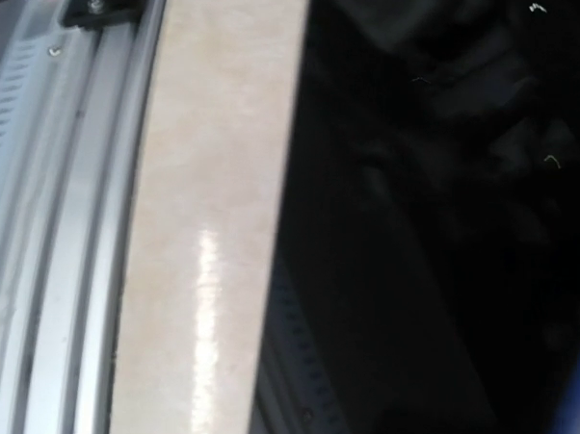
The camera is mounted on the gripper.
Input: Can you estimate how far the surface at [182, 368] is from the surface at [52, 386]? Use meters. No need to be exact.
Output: 0.07 m
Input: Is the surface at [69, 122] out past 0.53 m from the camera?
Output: no
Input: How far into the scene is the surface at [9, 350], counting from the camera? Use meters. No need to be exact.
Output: 0.23 m
